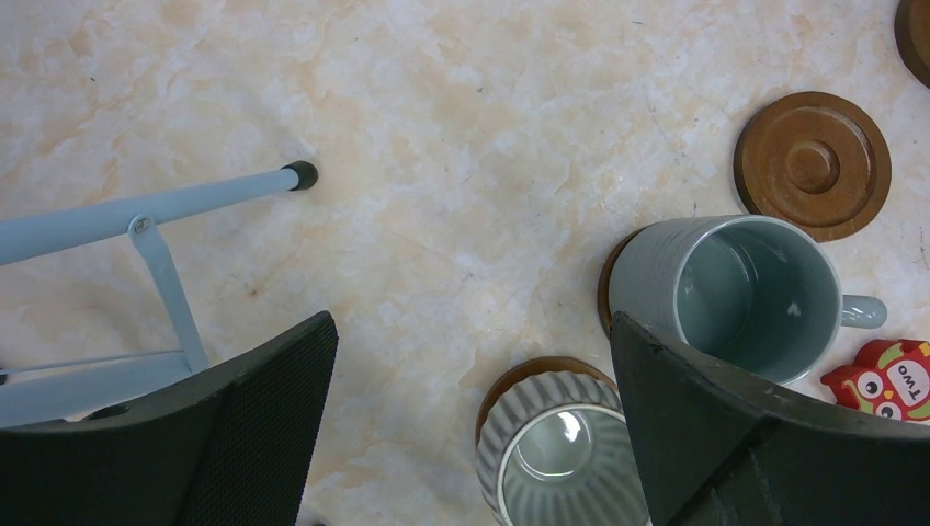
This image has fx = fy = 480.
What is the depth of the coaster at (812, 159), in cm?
34.3
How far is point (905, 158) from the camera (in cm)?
34.8
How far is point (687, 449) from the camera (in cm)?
9.7
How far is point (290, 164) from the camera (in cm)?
31.1
